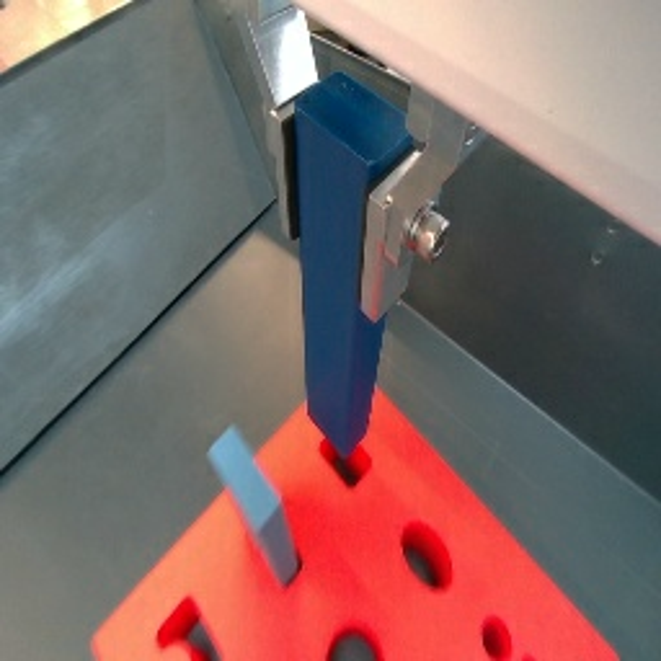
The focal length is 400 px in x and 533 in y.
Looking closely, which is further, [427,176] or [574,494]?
[574,494]

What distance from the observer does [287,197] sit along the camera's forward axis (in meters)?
0.149

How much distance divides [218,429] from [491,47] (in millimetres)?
337

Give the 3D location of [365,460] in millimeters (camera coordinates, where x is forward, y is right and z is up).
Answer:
(306, 32, -75)

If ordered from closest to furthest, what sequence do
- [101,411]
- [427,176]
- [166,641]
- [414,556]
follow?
[427,176] < [166,641] < [414,556] < [101,411]

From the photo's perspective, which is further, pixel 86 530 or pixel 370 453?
pixel 86 530

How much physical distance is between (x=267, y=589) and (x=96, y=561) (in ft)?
0.507

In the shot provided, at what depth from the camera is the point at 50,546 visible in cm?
32.2

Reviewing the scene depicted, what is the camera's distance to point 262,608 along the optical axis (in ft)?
0.836

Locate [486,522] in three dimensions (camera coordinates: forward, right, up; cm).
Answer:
(27.4, 11.2, -9.9)

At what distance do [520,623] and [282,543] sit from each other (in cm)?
15.5

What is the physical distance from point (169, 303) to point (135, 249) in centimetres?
5.2

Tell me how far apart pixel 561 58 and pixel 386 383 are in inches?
12.92

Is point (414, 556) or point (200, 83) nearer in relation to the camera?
point (414, 556)

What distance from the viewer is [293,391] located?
14.95 inches

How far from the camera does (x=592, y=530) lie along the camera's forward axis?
31.7 centimetres

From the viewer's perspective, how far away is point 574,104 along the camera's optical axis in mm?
61

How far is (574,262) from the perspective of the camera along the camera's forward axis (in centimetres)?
29.8

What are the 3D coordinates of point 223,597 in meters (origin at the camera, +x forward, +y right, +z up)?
(0.258, -0.064, -0.129)

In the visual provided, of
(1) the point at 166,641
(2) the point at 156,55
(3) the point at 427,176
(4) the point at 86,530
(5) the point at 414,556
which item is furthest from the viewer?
(2) the point at 156,55

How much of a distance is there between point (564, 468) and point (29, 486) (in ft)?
1.505

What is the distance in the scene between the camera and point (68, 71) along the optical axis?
385 mm

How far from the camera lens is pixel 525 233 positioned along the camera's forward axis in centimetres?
31.2
